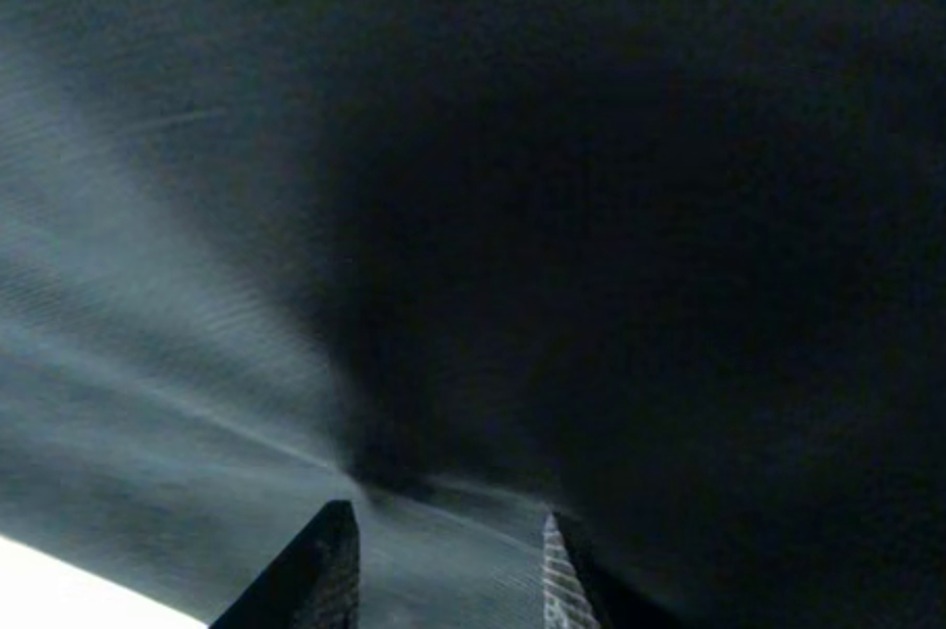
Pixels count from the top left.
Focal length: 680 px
Prompt: Gripper needs to face the black fabric @ 601,225. What's the shift across and up/down?
Response: Right 1.6 centimetres; up 4.8 centimetres

